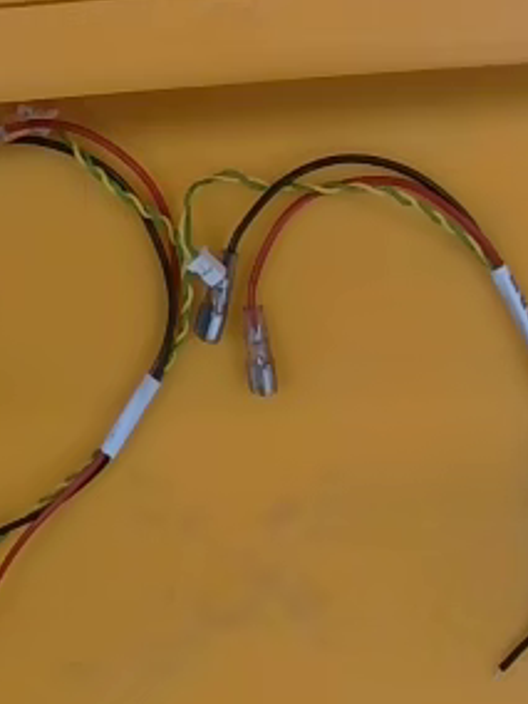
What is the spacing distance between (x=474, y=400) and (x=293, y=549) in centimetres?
6.1

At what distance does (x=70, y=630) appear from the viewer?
10.51 inches

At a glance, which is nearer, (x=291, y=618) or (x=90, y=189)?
(x=90, y=189)

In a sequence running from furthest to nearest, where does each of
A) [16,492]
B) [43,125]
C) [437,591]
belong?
[437,591], [16,492], [43,125]

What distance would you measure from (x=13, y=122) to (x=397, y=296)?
0.100m

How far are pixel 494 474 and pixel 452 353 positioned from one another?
0.036 metres

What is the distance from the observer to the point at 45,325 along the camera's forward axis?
0.237 metres

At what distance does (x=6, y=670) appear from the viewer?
270 millimetres

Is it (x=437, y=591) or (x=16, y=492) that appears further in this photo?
(x=437, y=591)

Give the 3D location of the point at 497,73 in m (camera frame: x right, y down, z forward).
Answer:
(0.052, -0.063, 0.228)

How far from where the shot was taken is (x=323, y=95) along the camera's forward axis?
226 millimetres

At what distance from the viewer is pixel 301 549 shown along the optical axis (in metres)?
0.264

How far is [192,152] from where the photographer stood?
8.93 inches

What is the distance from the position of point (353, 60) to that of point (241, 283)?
0.084m

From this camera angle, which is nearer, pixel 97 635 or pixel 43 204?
pixel 43 204

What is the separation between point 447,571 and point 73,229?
134mm

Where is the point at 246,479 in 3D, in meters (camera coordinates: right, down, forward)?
(-0.005, 0.033, 0.256)

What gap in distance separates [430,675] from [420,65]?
0.181m

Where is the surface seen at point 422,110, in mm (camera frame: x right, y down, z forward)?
(35, -55, 229)

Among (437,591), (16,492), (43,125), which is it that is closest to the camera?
(43,125)

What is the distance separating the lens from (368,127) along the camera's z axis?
0.229 metres

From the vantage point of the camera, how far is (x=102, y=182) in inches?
8.93

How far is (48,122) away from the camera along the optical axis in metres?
0.221
